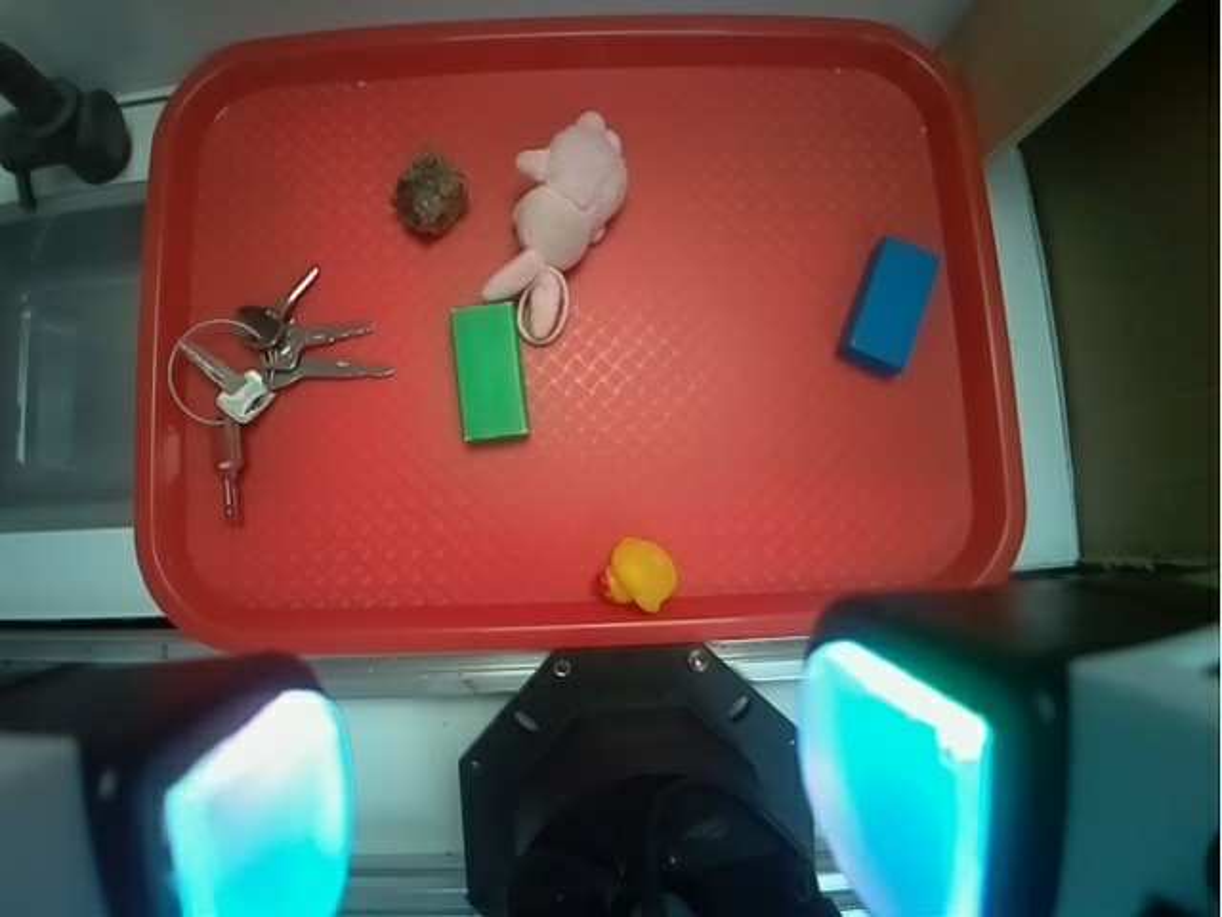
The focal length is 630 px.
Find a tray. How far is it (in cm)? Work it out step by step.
Position in the image: (573, 602)
Edges: (140, 350), (1001, 317)
Size in the image = sqrt((1001 - 140)^2 + (350 - 317)^2) = 862 px
Physical size ≈ 41.4 cm
Distance from the camera = focal length * physical size / size in the image = 630 * 41.4 / 862 = 30.3 cm
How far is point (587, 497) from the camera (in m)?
0.30
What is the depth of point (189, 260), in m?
0.30
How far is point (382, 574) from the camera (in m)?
0.29
